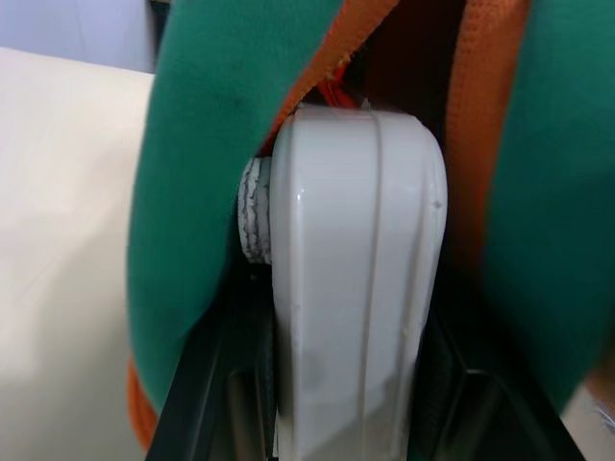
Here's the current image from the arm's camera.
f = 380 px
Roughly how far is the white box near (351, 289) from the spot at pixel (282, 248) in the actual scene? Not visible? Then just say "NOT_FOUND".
My estimate is 1.3 cm.
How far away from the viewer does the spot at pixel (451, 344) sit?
I'd say 6.1 cm.
